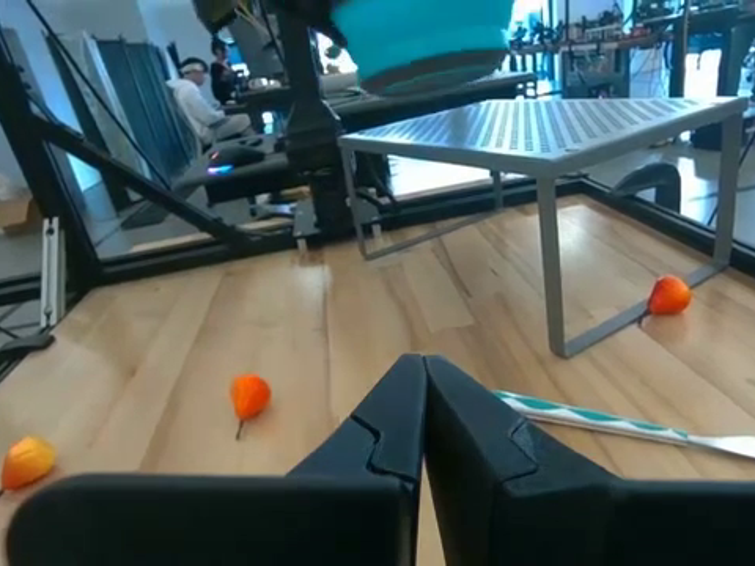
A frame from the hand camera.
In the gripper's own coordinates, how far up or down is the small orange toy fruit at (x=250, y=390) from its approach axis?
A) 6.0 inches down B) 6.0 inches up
A) 6.0 inches down
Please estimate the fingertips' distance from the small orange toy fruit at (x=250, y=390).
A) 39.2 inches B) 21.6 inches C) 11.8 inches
C) 11.8 inches
